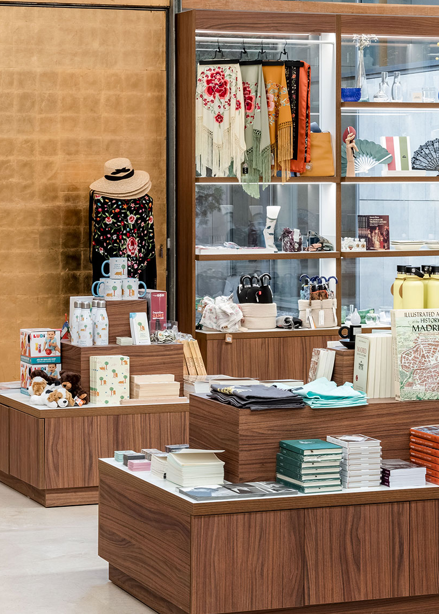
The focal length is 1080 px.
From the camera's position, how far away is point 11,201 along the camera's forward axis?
8.31 meters

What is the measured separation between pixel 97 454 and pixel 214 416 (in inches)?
66.6

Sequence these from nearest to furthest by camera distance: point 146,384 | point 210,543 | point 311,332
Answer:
point 210,543, point 146,384, point 311,332

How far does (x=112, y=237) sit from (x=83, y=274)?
0.59 metres

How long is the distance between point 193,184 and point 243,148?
0.48m

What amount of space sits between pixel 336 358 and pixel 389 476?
59 cm

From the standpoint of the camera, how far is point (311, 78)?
827 centimetres

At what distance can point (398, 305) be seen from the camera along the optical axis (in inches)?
179

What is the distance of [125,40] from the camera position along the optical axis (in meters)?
8.50

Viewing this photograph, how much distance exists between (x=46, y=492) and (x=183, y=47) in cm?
415

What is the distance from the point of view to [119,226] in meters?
8.12

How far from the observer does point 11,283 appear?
836cm

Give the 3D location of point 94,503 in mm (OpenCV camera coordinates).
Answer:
(-650, 1021, 5578)

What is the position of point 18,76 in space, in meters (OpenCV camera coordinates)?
(-1.54, -1.77, 8.25)

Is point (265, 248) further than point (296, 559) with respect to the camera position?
Yes

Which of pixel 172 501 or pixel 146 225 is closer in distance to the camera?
pixel 172 501

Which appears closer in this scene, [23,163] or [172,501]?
[172,501]

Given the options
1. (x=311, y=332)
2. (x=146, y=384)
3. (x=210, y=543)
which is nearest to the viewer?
(x=210, y=543)

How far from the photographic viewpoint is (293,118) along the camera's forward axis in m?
8.06

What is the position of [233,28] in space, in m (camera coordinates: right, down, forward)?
(0.11, -2.07, 8.02)

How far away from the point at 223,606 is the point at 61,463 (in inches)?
82.1

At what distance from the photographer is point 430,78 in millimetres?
8684

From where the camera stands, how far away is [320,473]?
12.3 ft
